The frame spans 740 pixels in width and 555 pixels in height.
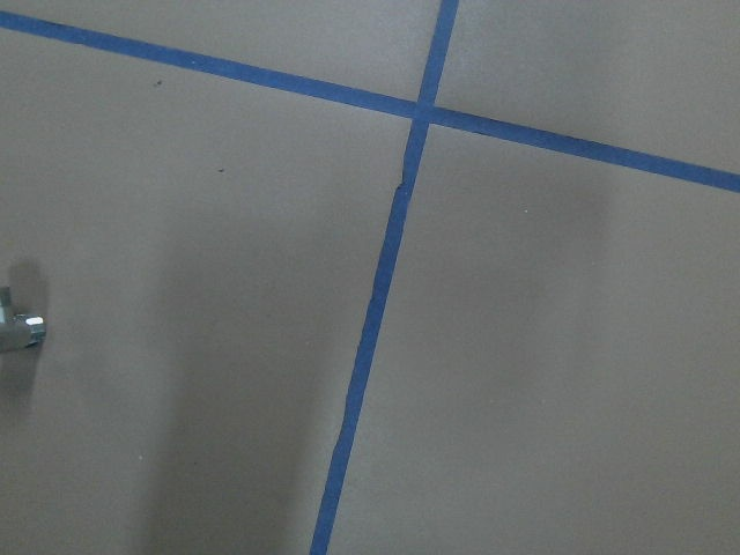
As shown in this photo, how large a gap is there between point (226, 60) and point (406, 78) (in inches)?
4.25

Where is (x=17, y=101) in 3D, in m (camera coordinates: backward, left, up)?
(-0.323, 0.215, 0.106)

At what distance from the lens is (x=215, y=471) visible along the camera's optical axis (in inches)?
12.65

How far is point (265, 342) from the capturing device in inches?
12.57

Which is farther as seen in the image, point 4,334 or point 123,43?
point 123,43

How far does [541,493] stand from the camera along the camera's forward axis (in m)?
0.315

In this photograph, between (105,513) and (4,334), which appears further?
(105,513)

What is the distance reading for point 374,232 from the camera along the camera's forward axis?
0.316m

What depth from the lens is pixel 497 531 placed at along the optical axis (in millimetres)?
316

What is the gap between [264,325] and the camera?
319mm

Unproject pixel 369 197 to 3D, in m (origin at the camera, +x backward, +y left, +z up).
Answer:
(-0.316, 0.001, 0.047)

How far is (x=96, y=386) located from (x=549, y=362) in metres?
0.272

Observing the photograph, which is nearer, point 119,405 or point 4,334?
point 4,334

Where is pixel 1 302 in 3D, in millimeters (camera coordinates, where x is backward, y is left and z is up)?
(-294, 204, -15)

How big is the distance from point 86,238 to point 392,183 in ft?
0.615

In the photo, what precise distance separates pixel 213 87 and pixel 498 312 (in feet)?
0.709

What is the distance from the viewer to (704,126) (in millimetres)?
309

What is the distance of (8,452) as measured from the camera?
326 mm

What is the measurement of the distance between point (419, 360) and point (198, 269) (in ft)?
0.467

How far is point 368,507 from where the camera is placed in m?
0.319

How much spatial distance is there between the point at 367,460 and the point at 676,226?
0.228 meters
